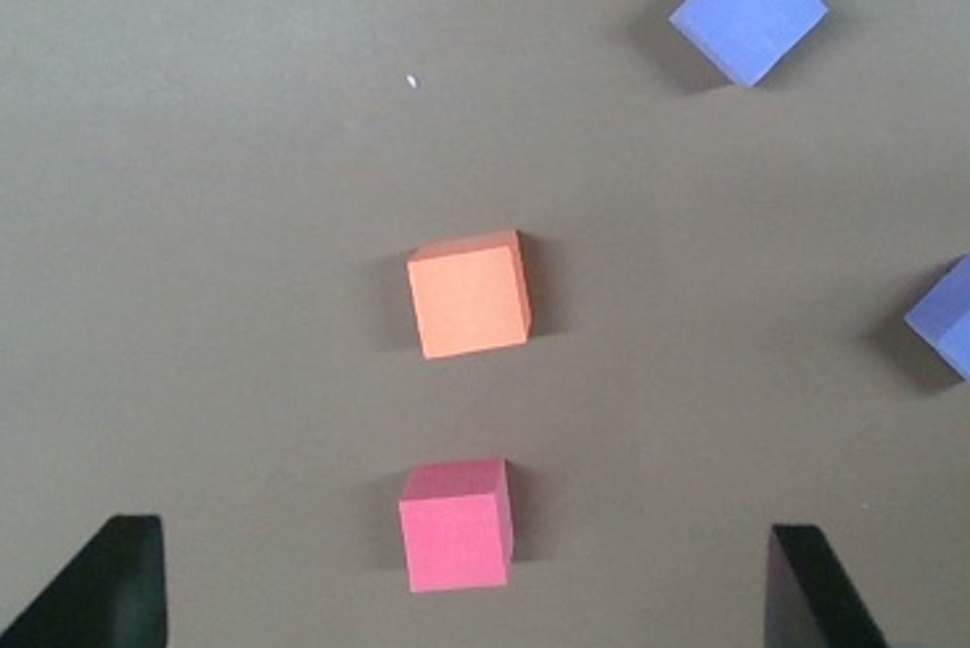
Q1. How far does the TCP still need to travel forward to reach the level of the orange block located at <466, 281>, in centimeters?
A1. 43.8 centimeters ahead.

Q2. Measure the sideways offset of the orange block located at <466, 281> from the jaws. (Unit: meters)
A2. Roughly 0.029 meters to the left.

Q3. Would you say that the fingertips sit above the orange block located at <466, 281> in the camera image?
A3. No.

